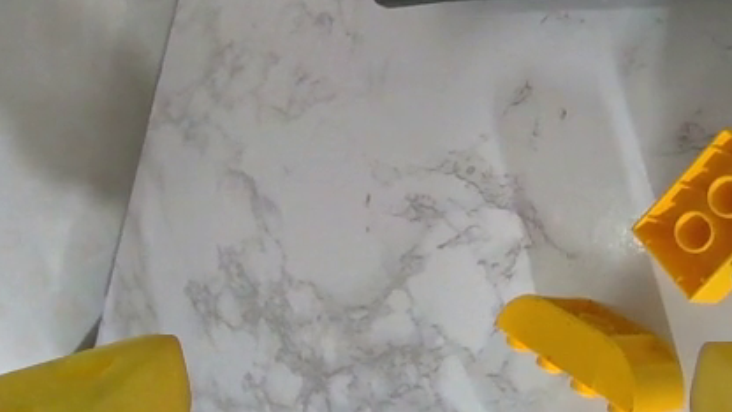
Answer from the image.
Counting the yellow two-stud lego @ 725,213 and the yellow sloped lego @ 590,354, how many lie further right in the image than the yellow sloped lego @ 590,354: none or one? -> one
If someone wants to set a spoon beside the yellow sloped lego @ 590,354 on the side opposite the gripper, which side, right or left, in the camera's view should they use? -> right
